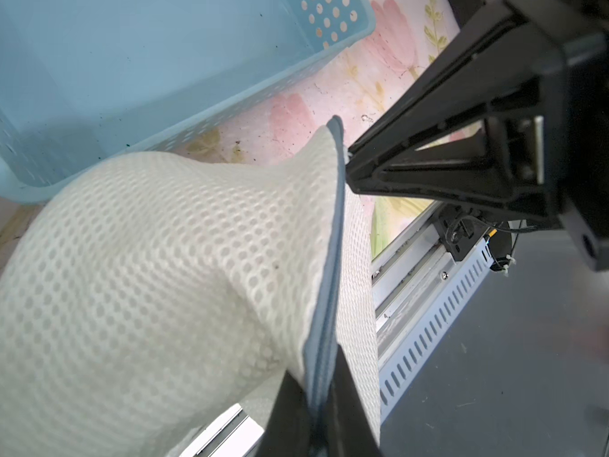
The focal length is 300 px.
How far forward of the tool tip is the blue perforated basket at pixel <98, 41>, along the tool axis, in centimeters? 20.6
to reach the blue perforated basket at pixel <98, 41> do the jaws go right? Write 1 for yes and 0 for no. 0
